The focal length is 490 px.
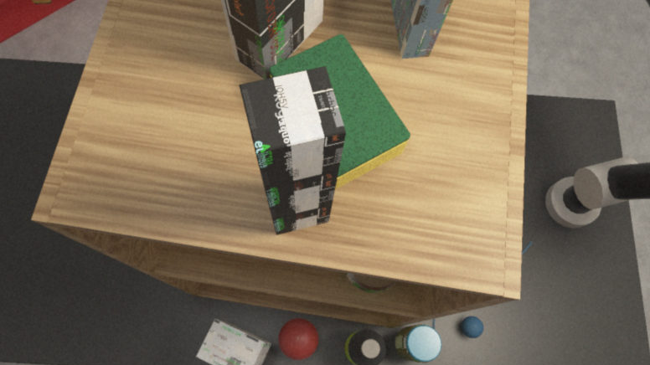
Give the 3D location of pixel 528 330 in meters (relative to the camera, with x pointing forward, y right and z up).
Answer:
(0.989, 0.412, -0.299)

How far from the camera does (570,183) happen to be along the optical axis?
105.8 centimetres

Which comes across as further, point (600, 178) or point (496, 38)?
point (600, 178)

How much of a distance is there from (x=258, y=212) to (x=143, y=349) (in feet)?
2.238

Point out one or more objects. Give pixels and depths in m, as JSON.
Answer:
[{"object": "ball", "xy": [472, 326], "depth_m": 0.947}, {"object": "box", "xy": [234, 350], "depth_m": 0.787}, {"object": "jar", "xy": [418, 343], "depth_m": 0.864}, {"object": "bottle", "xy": [365, 348], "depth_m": 0.817}]

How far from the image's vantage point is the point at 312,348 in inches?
35.78

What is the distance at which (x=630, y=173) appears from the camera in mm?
846

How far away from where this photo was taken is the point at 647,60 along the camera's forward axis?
2.170 meters

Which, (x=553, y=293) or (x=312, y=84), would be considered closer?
(x=312, y=84)

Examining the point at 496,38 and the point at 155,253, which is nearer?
the point at 496,38

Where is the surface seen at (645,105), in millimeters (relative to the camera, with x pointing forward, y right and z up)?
(2098, 1360, 329)

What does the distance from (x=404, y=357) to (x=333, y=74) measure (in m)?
0.681

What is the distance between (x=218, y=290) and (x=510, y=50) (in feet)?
2.375

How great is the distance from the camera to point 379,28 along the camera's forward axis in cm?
47.6

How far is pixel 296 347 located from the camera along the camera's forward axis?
0.896 metres

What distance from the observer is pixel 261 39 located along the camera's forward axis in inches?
15.44

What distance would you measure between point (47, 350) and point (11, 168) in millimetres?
398

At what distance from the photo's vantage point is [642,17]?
7.360ft
